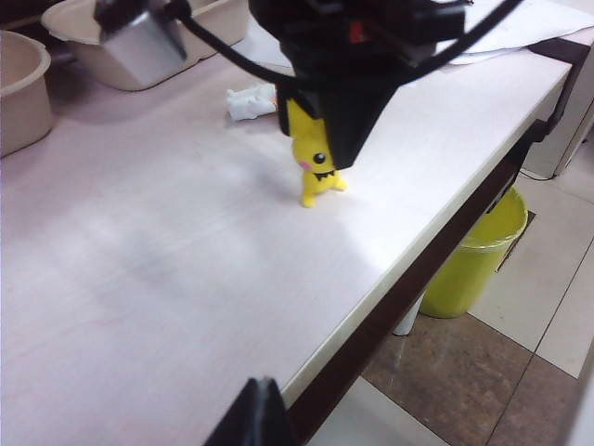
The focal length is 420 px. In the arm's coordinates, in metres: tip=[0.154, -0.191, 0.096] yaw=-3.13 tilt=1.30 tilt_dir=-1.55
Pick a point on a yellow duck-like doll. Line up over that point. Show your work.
Yellow duck-like doll: pixel (312, 155)
Going straight down, the gripper lands: below the picture
Error right in the picture ≈ 0.010 m
Error up in the picture ≈ 0.148 m
Picture right, in the arm's axes = (cos(yaw), sin(yaw)) = (cos(-3.13), sin(-3.13)) = (-1.000, -0.012)
Picture up, in the arm's axes = (-sin(yaw), cos(yaw)) = (0.012, -1.000)
Move = error right · picture right + error up · picture up = 0.010 · (-1.000, -0.012) + 0.148 · (0.012, -1.000) = (-0.008, -0.148) m
Target = tip + move = (0.154, -0.191) + (-0.008, -0.148) = (0.146, -0.339) m
Distance to move = √((-0.008)² + (-0.148)²) = 0.148 m
Lined up before the move (within 0.02 m)? 0.148 ≥ 0.02, so no
